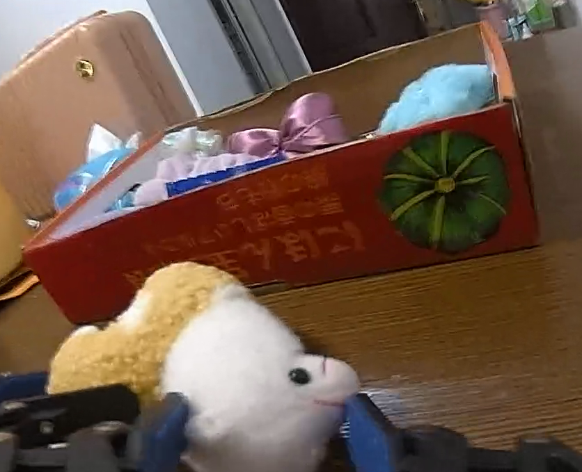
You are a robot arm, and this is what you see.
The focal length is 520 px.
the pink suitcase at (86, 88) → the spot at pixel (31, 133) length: 0.127 m
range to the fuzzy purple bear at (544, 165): no fuzzy purple bear in this image
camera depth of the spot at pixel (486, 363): 0.178 m
